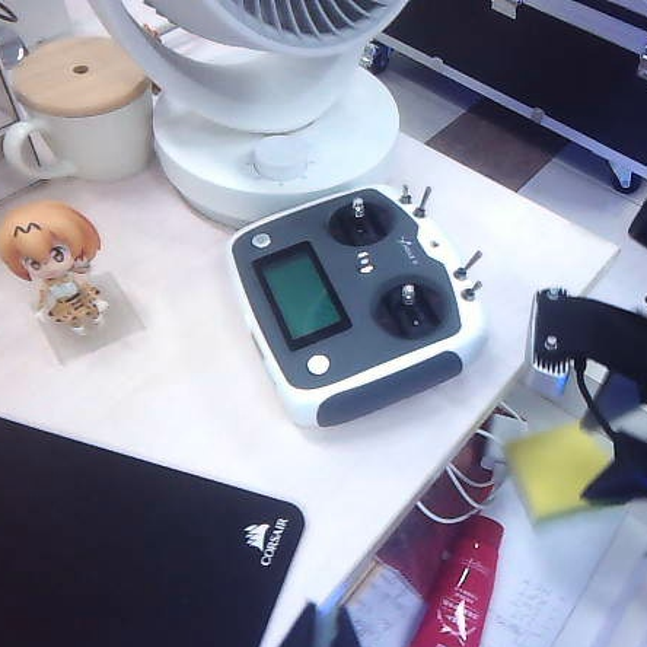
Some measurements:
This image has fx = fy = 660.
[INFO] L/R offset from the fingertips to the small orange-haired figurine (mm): left by 202
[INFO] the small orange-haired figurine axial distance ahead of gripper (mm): 321
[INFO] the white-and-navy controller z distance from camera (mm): 443
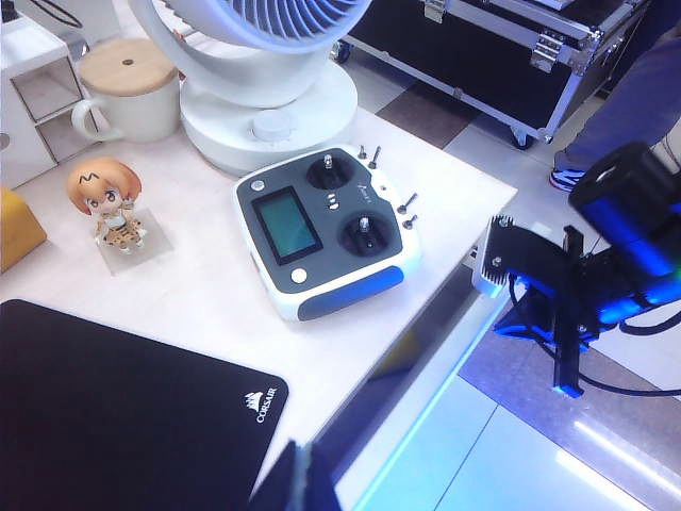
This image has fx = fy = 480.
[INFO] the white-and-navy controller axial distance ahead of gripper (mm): 323
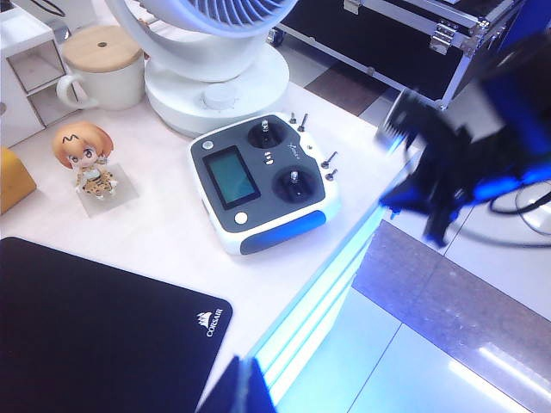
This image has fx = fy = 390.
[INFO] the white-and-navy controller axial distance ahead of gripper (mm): 331
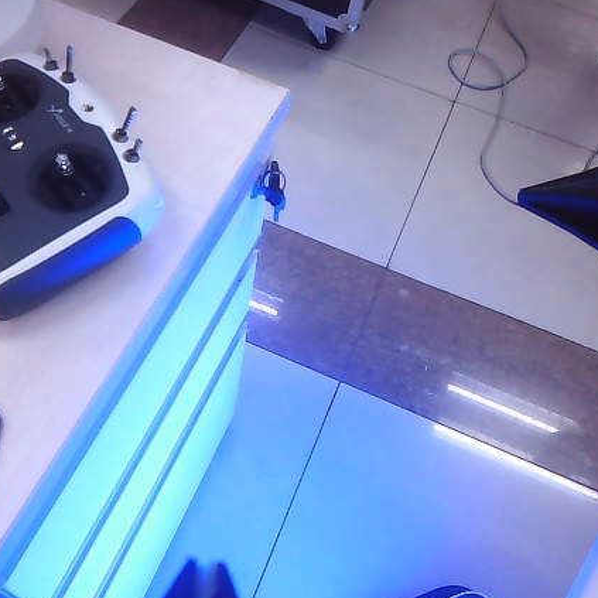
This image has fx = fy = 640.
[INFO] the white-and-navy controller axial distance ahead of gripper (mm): 328
